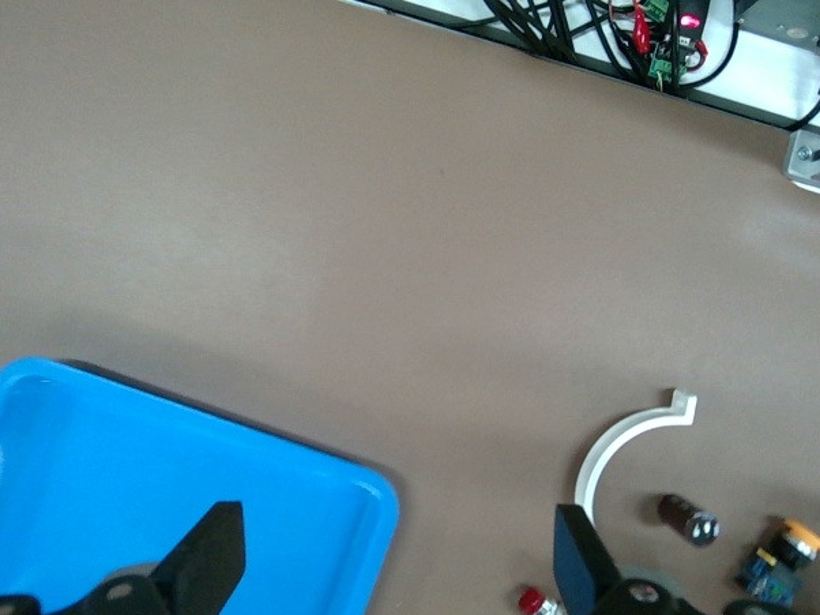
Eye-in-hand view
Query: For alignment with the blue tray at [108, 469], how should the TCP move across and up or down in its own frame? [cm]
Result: left: 26.0 cm, then down: 7.5 cm
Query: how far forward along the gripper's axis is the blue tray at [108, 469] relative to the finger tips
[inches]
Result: approx. 10.5 in
